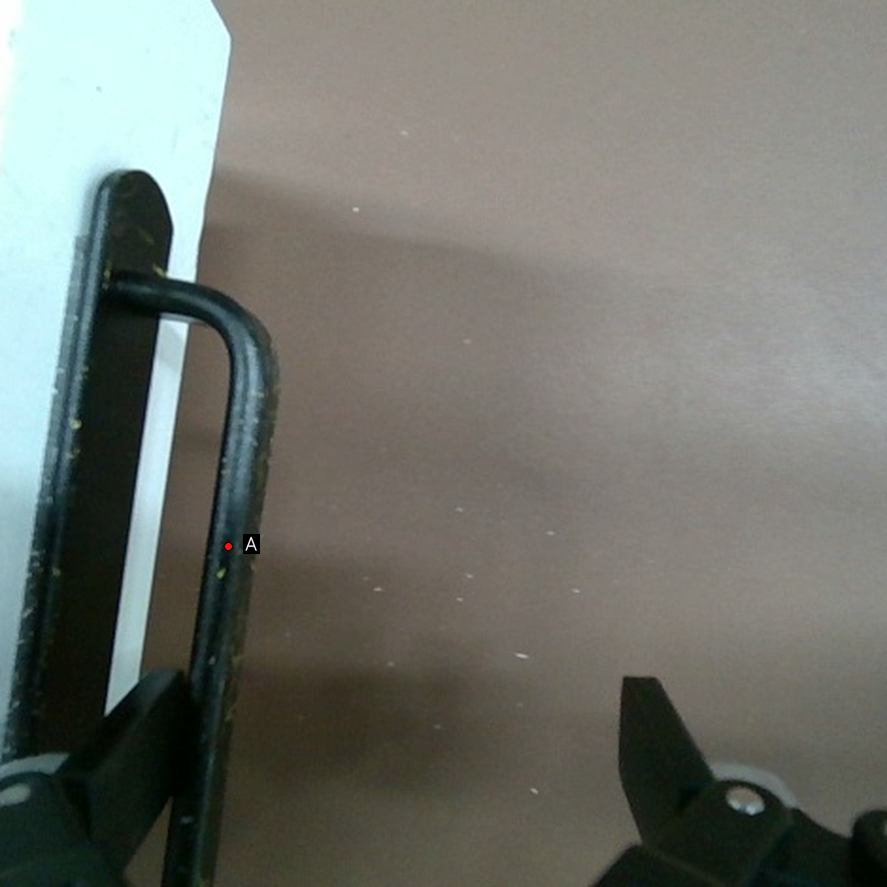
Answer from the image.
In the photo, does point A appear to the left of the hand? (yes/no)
yes
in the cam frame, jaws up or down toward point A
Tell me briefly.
Up, in the camera frame.
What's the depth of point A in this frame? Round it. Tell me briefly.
It's 5 in away.
